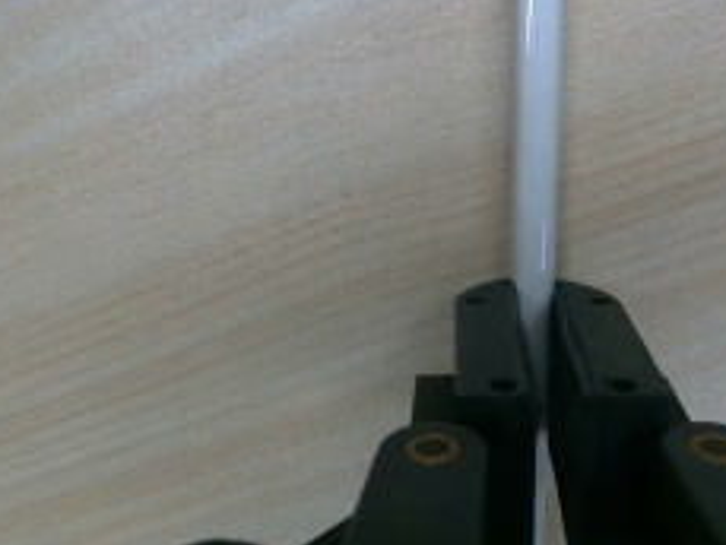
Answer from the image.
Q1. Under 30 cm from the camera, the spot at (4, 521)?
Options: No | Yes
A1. Yes

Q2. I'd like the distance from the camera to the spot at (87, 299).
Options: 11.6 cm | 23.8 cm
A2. 11.6 cm

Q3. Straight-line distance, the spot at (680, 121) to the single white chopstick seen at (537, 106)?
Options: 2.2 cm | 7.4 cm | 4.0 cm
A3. 2.2 cm

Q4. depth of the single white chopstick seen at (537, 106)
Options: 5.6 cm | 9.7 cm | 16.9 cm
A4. 9.7 cm

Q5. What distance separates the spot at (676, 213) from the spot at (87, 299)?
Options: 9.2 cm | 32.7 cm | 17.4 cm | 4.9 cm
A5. 9.2 cm

